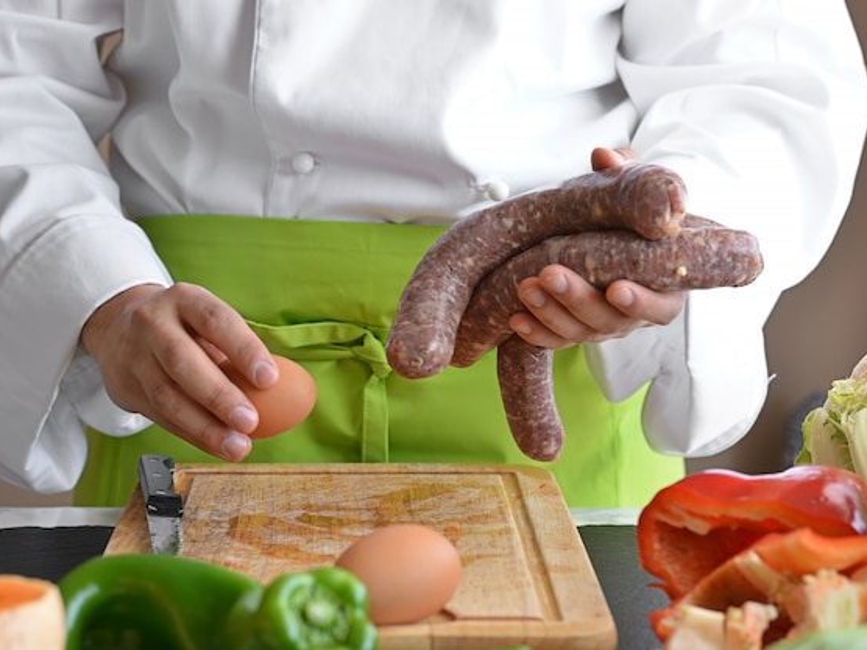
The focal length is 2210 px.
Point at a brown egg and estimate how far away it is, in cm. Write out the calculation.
Pixel: (404, 571)
Opposite edges: (337, 560), (457, 582)
Size in pixels = sqrt((457 - 337)^2 + (582 - 560)^2) = 122 px
True size ≈ 5.7 cm
Distance = focal length * true size / size in pixels = 2210 * 5.7 / 122 = 103.3 cm
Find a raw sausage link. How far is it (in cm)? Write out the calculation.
Pixel: (608, 265)
Opposite edges: (465, 312), (752, 237)
Size in pixels = sqrt((752 - 465)^2 + (312 - 237)^2) = 297 px
True size ≈ 15.6 cm
Distance = focal length * true size / size in pixels = 2210 * 15.6 / 297 = 116.1 cm
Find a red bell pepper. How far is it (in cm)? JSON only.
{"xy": [797, 588], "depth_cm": 94.2}
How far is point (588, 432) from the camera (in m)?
1.434
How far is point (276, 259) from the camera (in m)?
1.393
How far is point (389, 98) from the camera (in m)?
1.370
